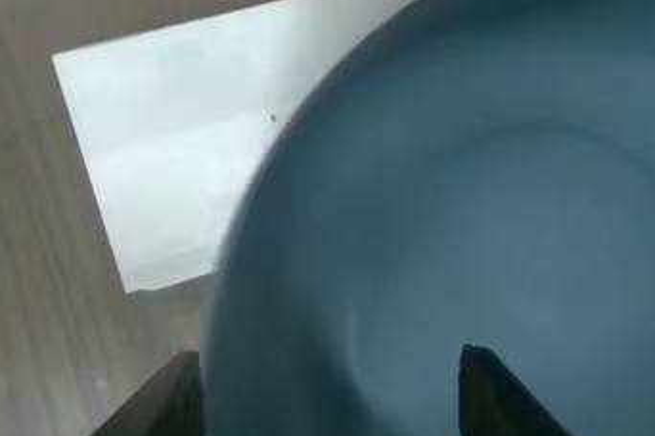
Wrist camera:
Prompt: quick check: the white label @ (190, 142) left or right of the tool tip
1) left
2) right
Response: 1)

Prompt: Would a 0.067 m advance of the TCP along its approach vector fall short of the white label @ (190, 142)?
1) No
2) Yes
Response: 2)

